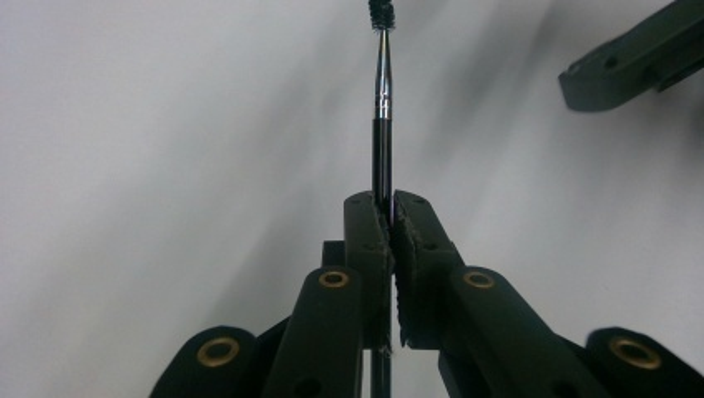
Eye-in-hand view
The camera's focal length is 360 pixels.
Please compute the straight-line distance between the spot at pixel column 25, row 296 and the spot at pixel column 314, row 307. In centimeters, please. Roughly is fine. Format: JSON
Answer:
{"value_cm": 15}
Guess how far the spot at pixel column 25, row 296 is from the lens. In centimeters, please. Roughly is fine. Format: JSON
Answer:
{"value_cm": 14}
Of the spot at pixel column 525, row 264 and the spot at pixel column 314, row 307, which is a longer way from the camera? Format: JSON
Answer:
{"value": "spot at pixel column 525, row 264"}
